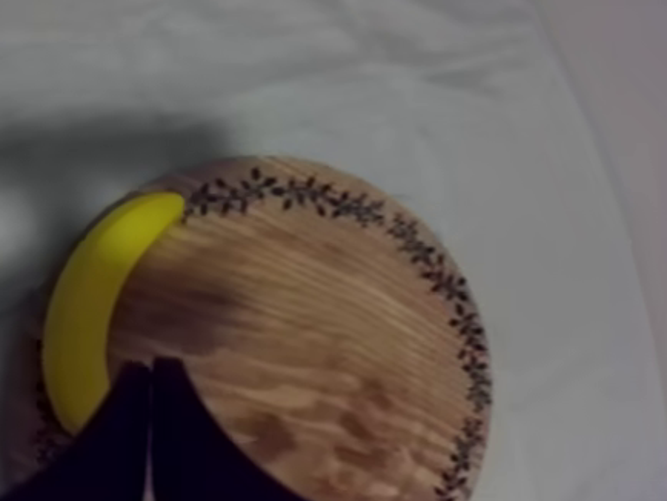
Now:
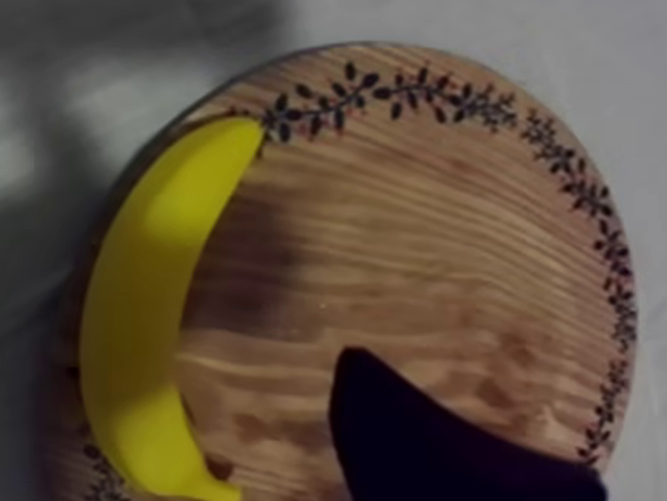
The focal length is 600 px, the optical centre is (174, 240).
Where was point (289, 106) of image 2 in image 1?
[209, 192]
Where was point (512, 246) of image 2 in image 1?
[374, 313]
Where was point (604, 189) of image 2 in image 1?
[461, 279]
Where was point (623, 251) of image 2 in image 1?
[478, 329]
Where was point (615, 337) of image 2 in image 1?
[469, 398]
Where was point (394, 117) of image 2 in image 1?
[285, 208]
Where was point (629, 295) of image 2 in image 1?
[483, 366]
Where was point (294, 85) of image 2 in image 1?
[214, 178]
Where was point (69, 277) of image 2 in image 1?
[46, 284]
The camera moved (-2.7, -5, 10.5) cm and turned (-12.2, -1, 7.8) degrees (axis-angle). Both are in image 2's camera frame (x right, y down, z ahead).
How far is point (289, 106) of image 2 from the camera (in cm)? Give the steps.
In image 1: (209, 192)
Lens distortion: small
Corrected for the turn = (209, 192) rotated by (12.2, 1, -7.8) degrees = (205, 54)
Shift in x = 205 - 289 = -84 px
Pixels from centre = 205 - 174 = 31 px
Depth = (focal length * move right - pixels from centre * move ahead) / shift = (600 * (-2.7) - 31 * 10.5) / (-84) = (-1620 - 325.5) / (-84) = -1945.5 / (-84) = 23.2 cm
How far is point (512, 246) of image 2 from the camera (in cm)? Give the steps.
In image 1: (374, 313)
Lens distortion: too large to triangulate
Depth: about 24.4 cm
